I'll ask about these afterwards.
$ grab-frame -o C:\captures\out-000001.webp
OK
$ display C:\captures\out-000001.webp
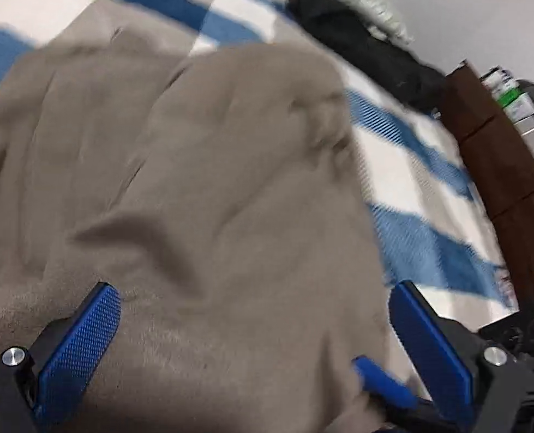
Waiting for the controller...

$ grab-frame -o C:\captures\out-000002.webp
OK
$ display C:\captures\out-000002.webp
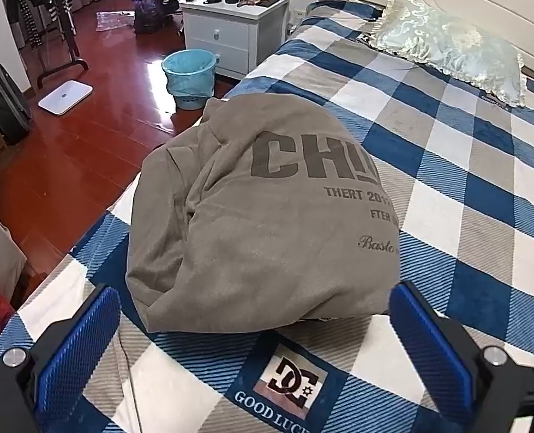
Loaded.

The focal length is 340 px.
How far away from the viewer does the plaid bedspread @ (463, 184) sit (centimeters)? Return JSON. {"estimate_cm": 76.3}
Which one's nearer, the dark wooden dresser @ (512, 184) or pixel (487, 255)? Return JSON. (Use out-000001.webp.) {"estimate": "pixel (487, 255)"}
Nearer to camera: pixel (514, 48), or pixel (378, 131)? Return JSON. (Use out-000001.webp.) {"estimate": "pixel (378, 131)"}
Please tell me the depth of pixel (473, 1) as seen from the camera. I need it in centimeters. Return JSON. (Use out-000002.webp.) {"estimate_cm": 108.5}
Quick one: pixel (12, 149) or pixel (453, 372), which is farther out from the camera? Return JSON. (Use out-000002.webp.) {"estimate": "pixel (12, 149)"}
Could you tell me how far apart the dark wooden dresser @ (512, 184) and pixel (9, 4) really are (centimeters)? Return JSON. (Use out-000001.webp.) {"estimate_cm": 144.3}
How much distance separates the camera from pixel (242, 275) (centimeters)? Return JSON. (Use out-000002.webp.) {"estimate_cm": 31.6}
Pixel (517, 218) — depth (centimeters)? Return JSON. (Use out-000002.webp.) {"estimate_cm": 70.3}
